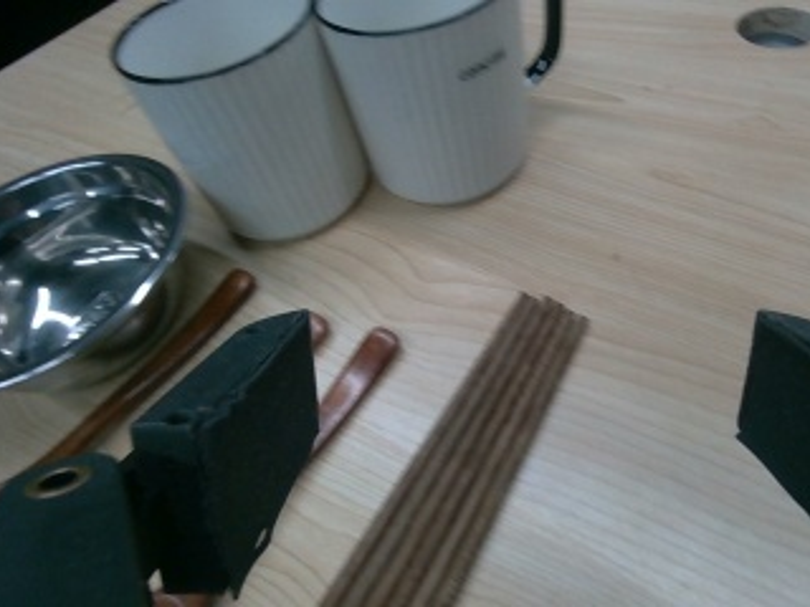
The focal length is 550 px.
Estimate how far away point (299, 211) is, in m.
0.265
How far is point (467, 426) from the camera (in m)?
0.206
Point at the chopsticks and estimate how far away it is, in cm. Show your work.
Location: (477, 443)
Edges: (424, 444), (507, 497)
Span in pixels = √((507 − 424)² + (497 − 444)²) = 98 px
True span ≈ 3.6 cm
Depth = focal length × true span / span in pixels = 550 × 3.6 / 98 = 20.2 cm
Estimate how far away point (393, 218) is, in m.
0.283
